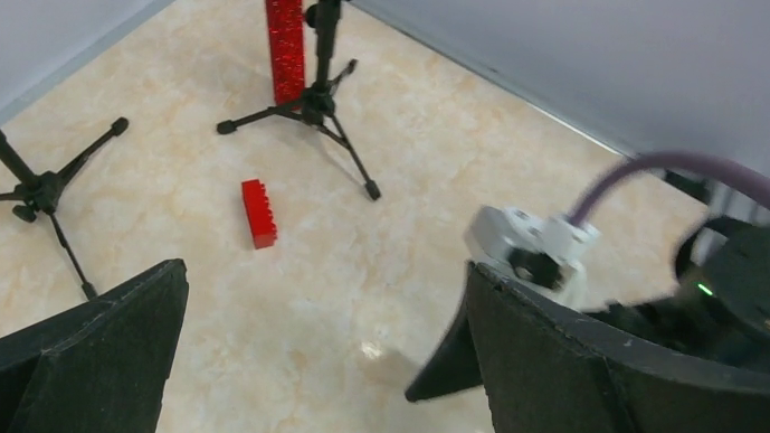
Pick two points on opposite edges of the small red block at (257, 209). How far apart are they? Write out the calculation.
Real size ≈ 6.9 cm
Edge pixels: (251, 181), (267, 246)
Apparent size = sqrt((267 - 251)^2 + (246 - 181)^2) = 67 px
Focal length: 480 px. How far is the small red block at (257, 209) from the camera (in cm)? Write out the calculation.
Distance = focal length * real size / apparent size = 480 * 6.9 / 67 = 49.4 cm
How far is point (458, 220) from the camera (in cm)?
52.9
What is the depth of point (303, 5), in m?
0.48
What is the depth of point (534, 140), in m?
0.59
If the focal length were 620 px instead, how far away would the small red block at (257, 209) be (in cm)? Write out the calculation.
Distance = focal length * real size / apparent size = 620 * 6.9 / 67 = 63.9 cm
